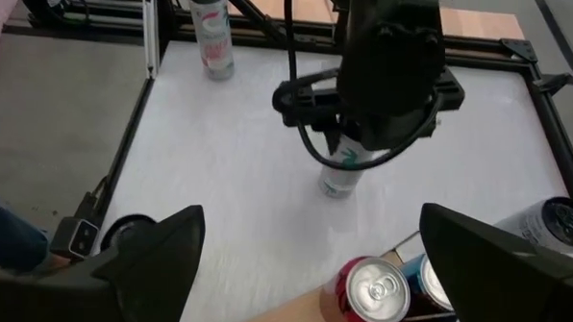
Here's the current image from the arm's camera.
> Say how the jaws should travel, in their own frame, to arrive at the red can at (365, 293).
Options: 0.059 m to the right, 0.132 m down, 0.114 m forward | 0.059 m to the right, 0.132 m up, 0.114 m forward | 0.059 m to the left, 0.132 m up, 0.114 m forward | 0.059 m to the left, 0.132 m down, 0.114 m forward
0.059 m to the right, 0.132 m down, 0.114 m forward
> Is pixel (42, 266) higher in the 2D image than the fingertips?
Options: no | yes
no
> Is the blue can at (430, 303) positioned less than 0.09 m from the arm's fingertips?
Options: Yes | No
No
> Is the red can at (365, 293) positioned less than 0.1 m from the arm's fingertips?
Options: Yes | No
No
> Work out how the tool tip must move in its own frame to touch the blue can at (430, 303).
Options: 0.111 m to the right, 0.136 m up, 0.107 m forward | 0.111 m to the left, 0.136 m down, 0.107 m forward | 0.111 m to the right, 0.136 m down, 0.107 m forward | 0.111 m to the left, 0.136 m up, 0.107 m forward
0.111 m to the right, 0.136 m down, 0.107 m forward
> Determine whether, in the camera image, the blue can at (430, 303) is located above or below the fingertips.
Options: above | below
below
